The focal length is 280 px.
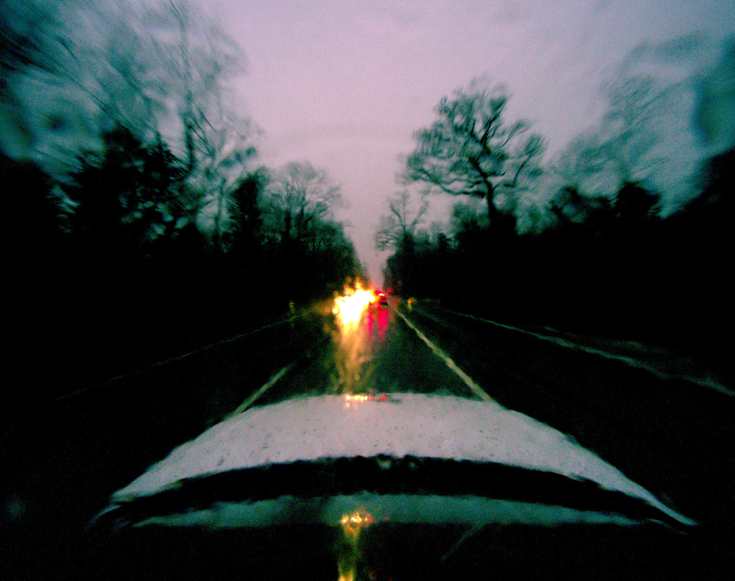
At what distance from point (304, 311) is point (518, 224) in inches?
731

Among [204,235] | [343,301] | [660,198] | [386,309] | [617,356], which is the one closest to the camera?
[617,356]

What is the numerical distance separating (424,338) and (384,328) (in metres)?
14.5

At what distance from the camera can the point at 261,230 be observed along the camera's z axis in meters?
30.8

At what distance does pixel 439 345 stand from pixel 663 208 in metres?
12.5

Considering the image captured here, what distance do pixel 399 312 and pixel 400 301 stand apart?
1229 millimetres

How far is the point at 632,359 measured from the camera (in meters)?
6.15

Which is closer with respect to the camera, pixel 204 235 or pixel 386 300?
pixel 386 300

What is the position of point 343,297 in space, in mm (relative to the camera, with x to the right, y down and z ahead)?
(-4235, 1194, 39682)

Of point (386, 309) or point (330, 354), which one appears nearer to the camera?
point (330, 354)

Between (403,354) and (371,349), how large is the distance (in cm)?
86

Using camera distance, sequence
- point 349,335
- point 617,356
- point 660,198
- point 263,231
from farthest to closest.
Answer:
point 263,231, point 660,198, point 349,335, point 617,356

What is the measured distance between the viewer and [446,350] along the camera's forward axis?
6.71 meters

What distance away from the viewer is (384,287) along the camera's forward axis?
23.2 m

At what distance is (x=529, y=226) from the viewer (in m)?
30.1

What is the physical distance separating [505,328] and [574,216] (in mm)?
19803

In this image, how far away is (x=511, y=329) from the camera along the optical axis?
10.6 metres

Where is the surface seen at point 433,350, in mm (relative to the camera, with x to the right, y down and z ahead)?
(1583, 1579, 7142)

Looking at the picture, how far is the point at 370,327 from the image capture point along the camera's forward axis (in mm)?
23055

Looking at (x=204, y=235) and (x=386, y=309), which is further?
(x=204, y=235)

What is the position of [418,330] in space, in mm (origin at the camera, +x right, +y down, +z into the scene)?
(1703, 1538, 10194)

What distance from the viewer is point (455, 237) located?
119 feet

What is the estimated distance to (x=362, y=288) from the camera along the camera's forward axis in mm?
23154
